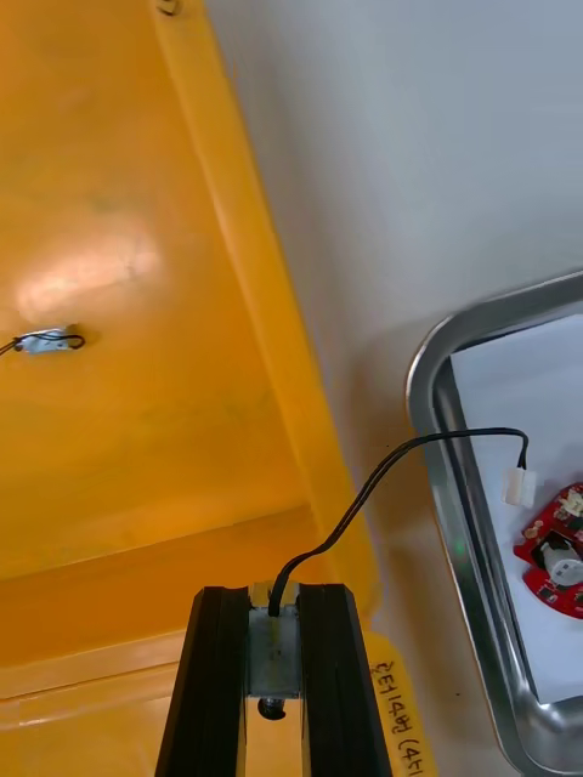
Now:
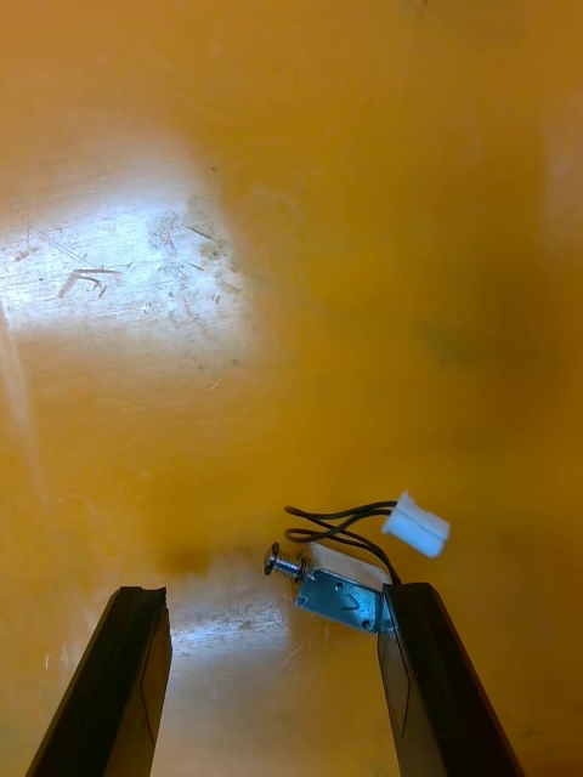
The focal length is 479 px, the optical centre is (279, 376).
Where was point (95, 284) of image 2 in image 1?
out of view
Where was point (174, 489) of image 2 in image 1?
out of view
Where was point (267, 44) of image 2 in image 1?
out of view
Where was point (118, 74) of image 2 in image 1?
out of view
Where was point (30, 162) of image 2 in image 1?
out of view
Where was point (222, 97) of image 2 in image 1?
out of view
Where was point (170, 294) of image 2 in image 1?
out of view
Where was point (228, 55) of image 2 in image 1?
out of view
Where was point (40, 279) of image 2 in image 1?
out of view
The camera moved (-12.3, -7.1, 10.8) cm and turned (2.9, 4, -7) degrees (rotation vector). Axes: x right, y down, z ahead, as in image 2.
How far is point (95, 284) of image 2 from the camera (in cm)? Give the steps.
In image 1: out of view, so can't triangulate
Depth by eye ≈ 10.3 cm
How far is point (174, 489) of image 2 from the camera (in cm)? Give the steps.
In image 1: out of view, so can't triangulate
Depth by eye ≈ 11.1 cm
